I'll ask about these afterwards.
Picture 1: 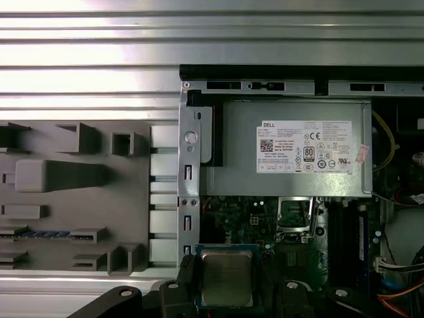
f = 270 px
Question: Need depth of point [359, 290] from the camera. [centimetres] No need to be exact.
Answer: 33

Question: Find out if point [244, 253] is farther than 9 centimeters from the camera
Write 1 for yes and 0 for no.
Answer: 1

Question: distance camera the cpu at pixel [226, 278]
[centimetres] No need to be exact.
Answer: 15

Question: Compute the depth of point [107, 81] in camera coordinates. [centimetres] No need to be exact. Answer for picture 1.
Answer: 38

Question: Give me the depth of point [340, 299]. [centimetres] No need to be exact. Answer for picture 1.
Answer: 10

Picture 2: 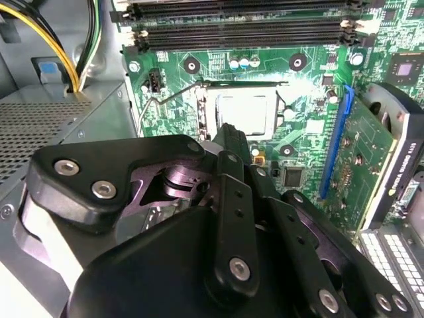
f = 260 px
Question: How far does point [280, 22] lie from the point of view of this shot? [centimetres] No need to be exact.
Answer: 17

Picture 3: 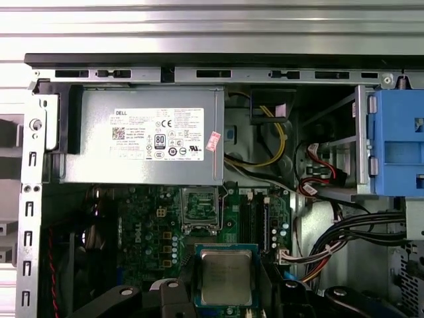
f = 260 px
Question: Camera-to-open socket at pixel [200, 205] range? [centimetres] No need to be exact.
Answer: 35

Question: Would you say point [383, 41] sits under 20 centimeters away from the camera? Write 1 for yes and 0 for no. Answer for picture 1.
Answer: 0

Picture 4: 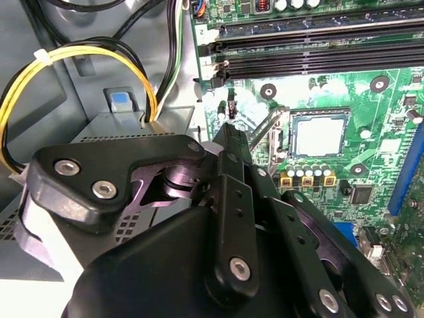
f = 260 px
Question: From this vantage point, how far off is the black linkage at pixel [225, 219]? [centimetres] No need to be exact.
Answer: 8

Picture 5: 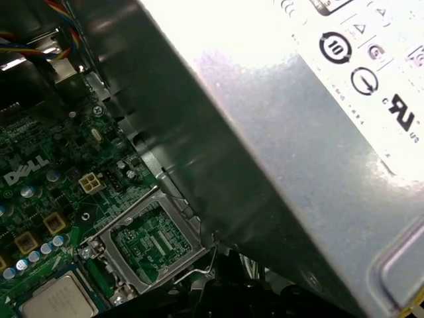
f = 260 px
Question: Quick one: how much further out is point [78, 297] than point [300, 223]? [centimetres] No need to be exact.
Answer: 11

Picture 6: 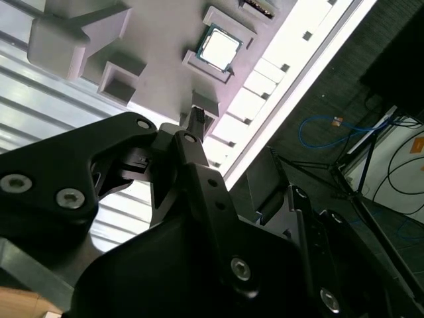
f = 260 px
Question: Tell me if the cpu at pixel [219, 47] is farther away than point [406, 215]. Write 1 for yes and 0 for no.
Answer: 0

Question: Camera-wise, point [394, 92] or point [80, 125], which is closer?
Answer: point [80, 125]

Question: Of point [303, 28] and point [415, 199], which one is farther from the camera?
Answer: point [415, 199]

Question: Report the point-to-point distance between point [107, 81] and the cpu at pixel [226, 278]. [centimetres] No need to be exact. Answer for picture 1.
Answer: 33

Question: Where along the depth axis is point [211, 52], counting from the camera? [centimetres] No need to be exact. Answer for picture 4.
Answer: 16

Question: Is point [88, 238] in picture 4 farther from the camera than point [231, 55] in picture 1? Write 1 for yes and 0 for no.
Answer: 0

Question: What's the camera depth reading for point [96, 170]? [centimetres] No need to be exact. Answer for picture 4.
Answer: 8

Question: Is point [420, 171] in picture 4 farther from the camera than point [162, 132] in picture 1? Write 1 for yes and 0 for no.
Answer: 0

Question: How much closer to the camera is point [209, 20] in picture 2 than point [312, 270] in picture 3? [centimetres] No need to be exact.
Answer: 12

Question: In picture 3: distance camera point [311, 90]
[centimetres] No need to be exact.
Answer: 22

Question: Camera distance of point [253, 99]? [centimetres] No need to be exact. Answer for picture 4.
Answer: 20

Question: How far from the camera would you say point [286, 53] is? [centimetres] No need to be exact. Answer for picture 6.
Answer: 30

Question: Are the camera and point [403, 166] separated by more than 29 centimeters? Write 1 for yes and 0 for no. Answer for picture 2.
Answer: 0

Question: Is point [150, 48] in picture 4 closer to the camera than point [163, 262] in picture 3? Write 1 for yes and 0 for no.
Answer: 1

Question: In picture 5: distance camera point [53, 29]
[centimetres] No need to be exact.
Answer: 14

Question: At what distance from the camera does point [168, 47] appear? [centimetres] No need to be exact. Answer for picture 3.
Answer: 21

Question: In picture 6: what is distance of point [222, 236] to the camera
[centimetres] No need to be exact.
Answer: 7

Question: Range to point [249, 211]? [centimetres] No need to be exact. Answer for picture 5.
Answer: 6

